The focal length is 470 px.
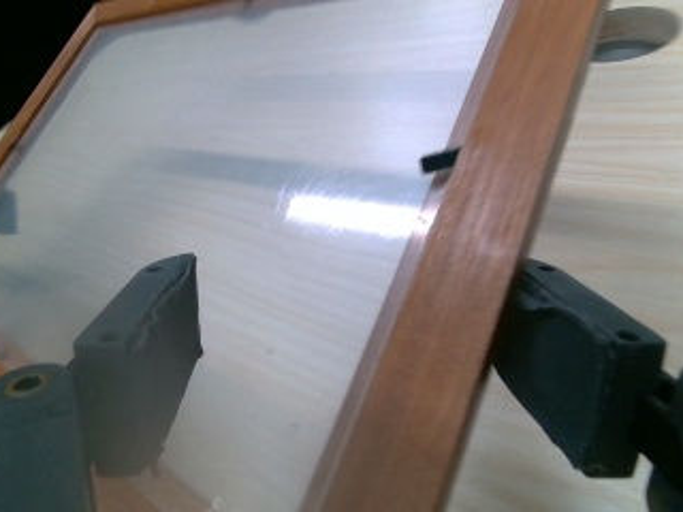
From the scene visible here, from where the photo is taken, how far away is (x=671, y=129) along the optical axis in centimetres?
19.0

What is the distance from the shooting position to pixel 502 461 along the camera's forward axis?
0.131 metres

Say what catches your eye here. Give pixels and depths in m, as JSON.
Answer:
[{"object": "rail", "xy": [464, 257], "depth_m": 0.083}]

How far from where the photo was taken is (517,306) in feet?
0.271

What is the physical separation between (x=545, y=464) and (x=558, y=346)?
69 mm

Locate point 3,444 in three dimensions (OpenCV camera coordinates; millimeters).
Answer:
(-39, 22, 50)

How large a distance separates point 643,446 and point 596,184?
0.446 ft

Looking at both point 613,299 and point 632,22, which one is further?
point 632,22

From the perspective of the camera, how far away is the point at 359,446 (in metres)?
0.078

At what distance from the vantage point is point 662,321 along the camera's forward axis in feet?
0.472

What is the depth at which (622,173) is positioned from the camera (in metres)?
0.183

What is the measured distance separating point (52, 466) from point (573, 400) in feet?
0.238

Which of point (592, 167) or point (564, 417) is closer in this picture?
point (564, 417)

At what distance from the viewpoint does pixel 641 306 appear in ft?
0.487

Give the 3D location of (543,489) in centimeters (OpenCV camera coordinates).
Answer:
(5.2, 6.1, 12.5)

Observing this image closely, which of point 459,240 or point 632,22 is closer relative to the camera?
point 459,240

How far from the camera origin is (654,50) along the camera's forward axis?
232mm
